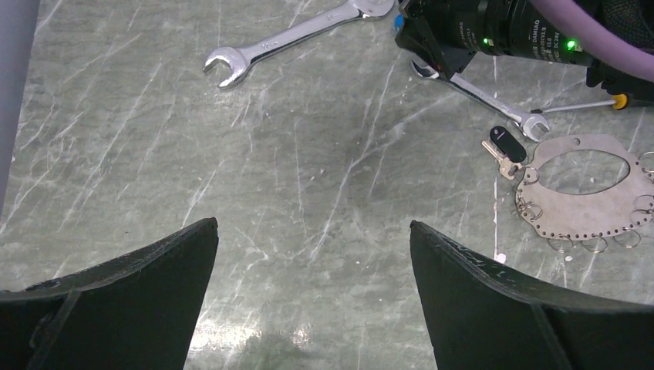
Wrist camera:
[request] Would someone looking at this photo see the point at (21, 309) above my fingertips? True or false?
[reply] false
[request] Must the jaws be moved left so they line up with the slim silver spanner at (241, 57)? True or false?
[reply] true
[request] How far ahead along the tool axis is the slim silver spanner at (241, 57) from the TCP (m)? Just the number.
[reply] 0.249
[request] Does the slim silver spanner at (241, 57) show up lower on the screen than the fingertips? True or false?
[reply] false
